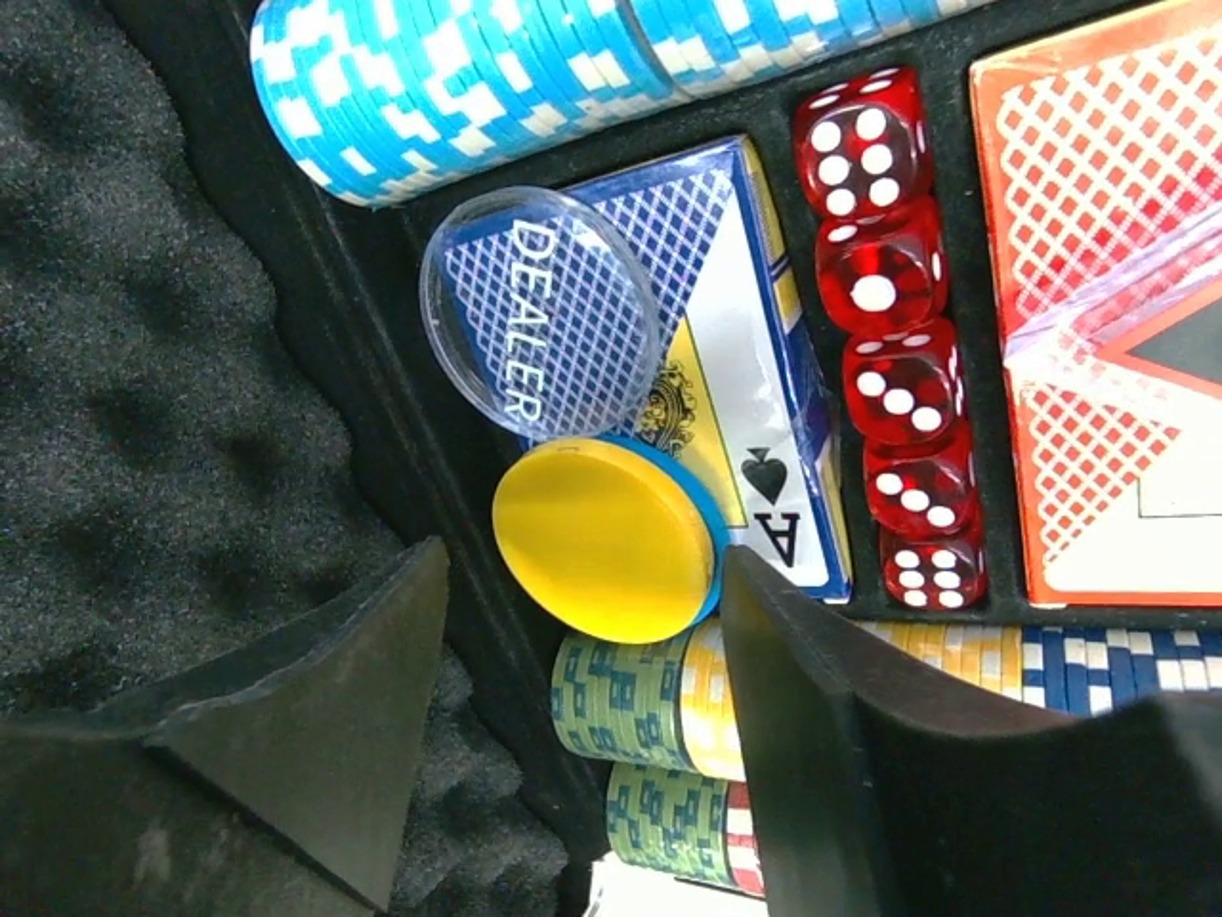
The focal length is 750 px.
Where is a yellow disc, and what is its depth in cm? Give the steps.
Location: (604, 539)
Endpoints: (510, 472), (699, 608)
Size in pixels = √((699 - 510)² + (608 - 472)²) = 233 px
True size ≈ 4.8 cm
Distance from the camera = focal length × true size / size in pixels = 750 × 4.8 / 233 = 15.5 cm
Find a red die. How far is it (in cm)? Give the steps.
Location: (860, 132)
Endpoints: (848, 86), (879, 212)
Size in pixels = √((879 - 848)² + (212 - 86)²) = 130 px
True size ≈ 1.8 cm
Distance from the camera = focal length × true size / size in pixels = 750 × 1.8 / 130 = 10.4 cm
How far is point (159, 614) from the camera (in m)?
0.133
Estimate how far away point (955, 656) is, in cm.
14.1
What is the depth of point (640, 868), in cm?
20.3
